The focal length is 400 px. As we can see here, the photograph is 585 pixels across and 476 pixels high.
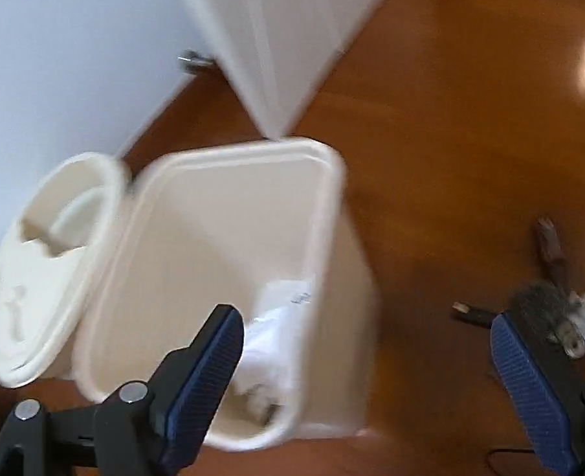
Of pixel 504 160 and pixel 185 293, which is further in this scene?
pixel 504 160

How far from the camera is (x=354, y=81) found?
0.74m

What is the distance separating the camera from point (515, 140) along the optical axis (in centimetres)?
53.6

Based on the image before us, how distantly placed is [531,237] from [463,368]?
0.648 ft

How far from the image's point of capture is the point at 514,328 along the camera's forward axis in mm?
95

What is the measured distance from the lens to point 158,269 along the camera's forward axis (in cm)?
38.5

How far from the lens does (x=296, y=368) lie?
0.762ft

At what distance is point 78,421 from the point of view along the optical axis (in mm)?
77

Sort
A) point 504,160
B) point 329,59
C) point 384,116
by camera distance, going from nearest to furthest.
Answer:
1. point 504,160
2. point 384,116
3. point 329,59

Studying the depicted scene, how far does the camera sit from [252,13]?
0.56 m

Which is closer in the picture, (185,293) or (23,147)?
(185,293)

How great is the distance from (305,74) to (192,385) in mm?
724

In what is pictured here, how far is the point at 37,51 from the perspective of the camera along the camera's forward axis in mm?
532

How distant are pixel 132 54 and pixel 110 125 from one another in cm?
14.4

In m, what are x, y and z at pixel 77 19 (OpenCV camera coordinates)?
(-0.408, -0.373, 0.562)

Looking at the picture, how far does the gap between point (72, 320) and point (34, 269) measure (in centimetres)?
14.1

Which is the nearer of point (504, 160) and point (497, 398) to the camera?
point (497, 398)

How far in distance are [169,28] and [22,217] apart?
1.546 feet

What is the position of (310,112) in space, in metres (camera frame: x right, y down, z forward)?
(0.031, -0.239, 0.735)

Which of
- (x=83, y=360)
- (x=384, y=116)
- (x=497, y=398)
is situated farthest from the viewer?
(x=384, y=116)

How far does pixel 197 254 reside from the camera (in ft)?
1.44

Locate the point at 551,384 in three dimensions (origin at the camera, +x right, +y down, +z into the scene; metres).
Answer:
(0.057, 0.035, 0.073)

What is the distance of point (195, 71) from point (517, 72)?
0.67 meters
